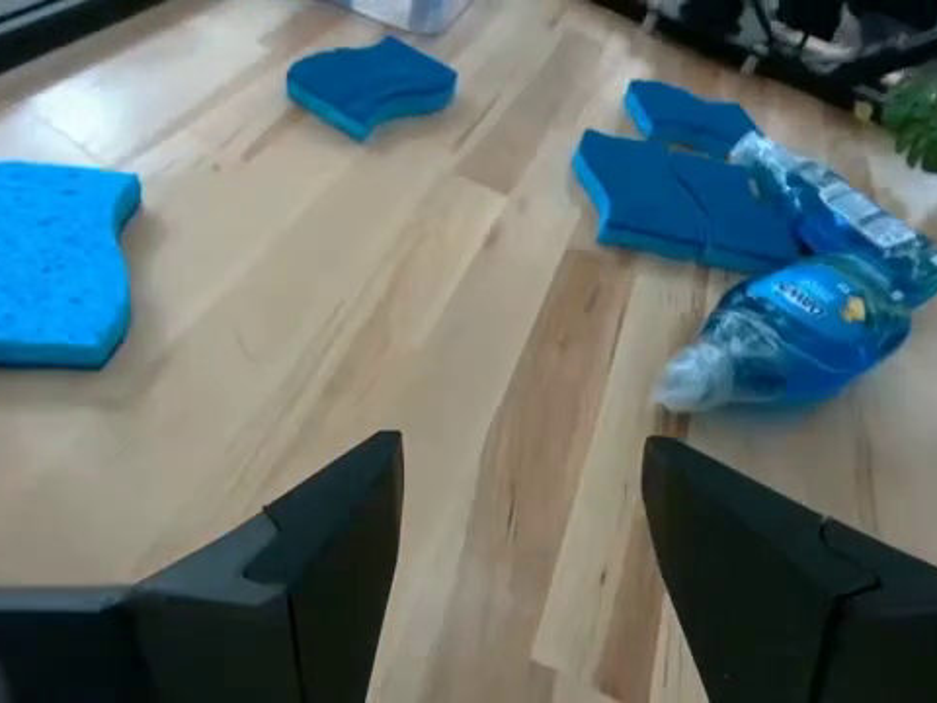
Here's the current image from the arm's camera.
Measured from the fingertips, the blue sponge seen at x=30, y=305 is 8.9 inches away.
